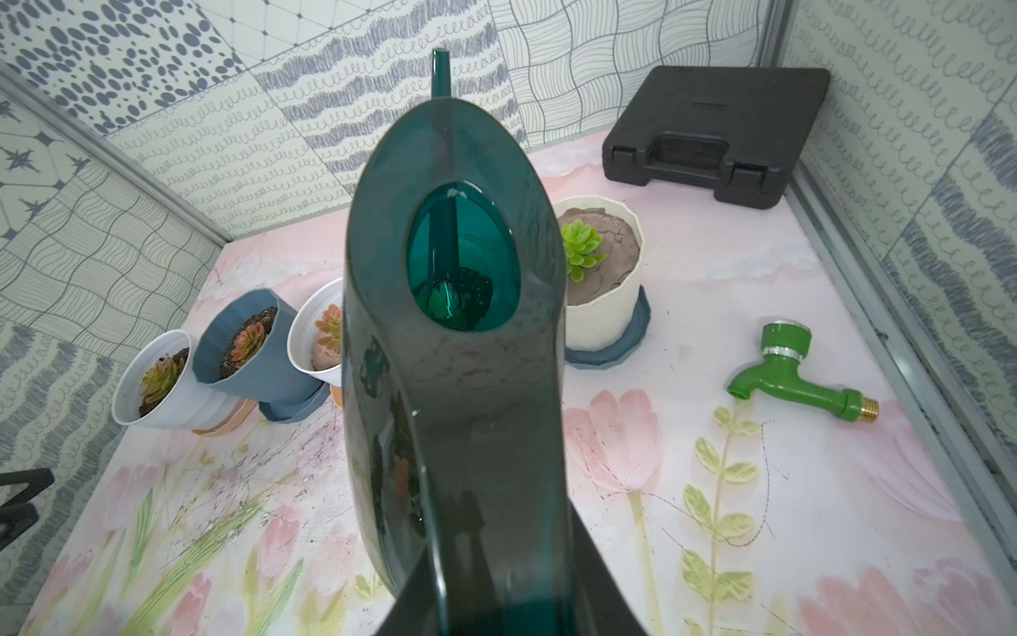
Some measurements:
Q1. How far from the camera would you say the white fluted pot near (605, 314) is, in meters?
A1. 0.342 m.

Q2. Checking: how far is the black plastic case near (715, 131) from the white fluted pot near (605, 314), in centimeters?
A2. 30.3 cm.

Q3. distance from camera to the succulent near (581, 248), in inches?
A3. 13.8 in.

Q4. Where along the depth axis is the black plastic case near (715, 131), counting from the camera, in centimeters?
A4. 45.8 cm.

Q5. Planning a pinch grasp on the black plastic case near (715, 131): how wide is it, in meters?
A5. 0.231 m.

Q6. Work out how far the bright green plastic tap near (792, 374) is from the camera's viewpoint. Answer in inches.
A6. 13.2 in.

